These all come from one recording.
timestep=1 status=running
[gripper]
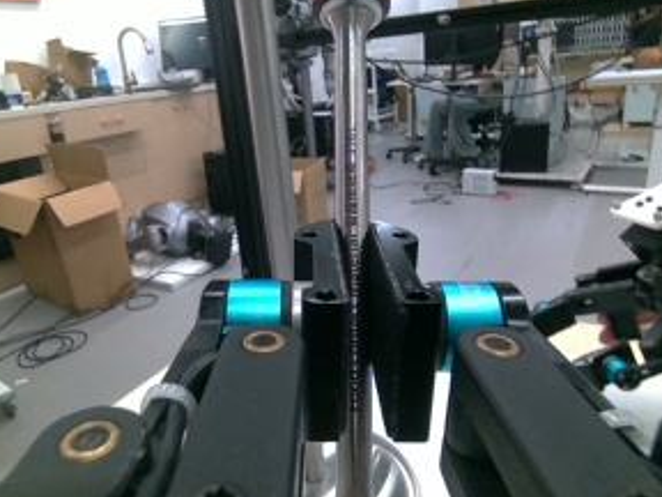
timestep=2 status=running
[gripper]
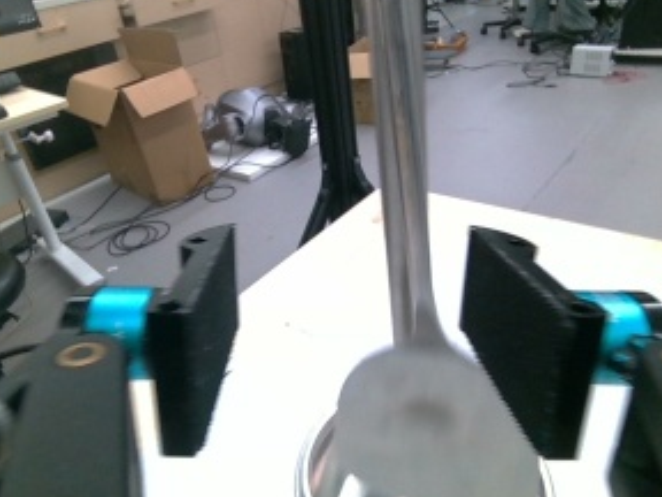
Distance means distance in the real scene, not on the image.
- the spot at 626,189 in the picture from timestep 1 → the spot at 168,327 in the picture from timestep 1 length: 2.89 metres
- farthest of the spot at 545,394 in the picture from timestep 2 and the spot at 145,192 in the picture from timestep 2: the spot at 145,192 in the picture from timestep 2
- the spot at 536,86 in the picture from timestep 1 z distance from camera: 3.75 metres
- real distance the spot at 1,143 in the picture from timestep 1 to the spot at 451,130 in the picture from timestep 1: 3.14 metres
